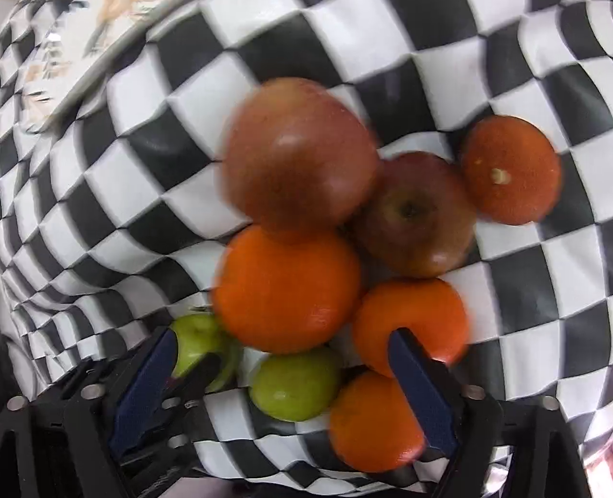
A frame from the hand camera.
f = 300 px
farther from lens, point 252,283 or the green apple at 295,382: green apple at 295,382
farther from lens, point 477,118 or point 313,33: point 477,118
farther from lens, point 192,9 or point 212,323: point 212,323
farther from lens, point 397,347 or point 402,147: point 402,147
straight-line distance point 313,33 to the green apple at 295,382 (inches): 6.9
